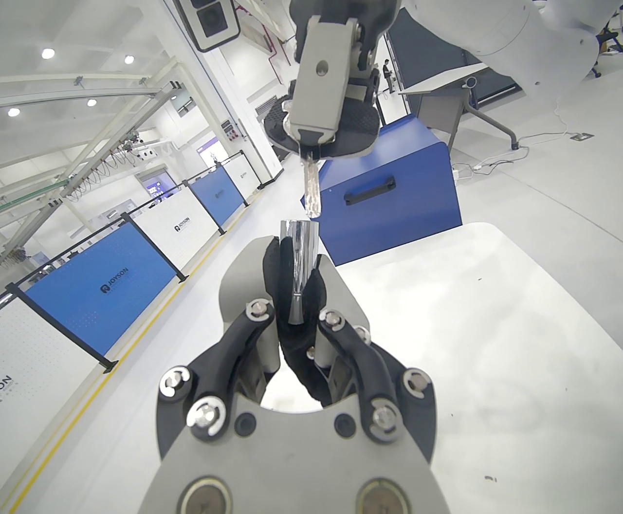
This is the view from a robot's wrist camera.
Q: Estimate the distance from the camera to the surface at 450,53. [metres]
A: Around 3.03 m
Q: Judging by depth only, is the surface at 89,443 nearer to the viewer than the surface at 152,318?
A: Yes
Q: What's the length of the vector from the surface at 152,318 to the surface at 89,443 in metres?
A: Around 1.60 m
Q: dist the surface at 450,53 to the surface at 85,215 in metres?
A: Around 6.91 m
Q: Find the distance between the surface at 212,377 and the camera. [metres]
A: Around 0.07 m
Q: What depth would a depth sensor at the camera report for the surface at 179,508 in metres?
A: Around 0.04 m
